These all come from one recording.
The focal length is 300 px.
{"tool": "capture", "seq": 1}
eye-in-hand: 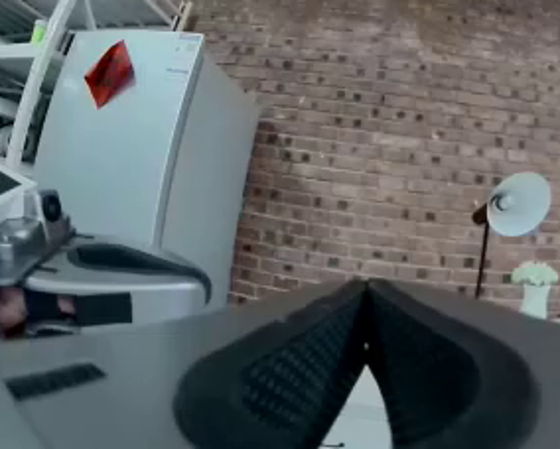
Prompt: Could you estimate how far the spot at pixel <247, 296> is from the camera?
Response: 1.34 m.

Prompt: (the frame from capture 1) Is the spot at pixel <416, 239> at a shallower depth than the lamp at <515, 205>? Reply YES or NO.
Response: NO.

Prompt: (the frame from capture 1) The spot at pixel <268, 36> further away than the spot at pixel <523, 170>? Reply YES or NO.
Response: YES.

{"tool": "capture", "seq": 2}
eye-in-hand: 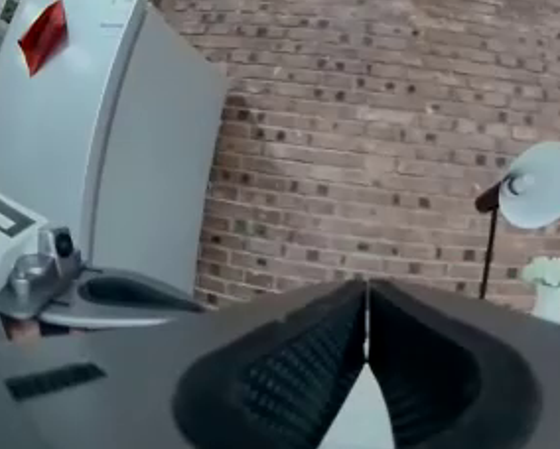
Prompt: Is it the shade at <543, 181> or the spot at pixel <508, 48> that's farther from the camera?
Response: The spot at pixel <508, 48>.

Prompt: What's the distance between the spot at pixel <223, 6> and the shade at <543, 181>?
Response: 1.32 m.

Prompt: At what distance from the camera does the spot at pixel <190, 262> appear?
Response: 1.09 m.

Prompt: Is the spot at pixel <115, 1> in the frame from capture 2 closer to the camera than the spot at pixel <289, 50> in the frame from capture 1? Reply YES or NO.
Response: YES.

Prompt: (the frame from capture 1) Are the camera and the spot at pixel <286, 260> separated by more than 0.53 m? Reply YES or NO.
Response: YES.

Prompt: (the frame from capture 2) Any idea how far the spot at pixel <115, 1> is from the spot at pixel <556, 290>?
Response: 1.19 m.

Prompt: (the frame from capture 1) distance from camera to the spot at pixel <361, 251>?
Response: 1.19 m.

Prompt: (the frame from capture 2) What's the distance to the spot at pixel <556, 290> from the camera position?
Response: 0.52 m.

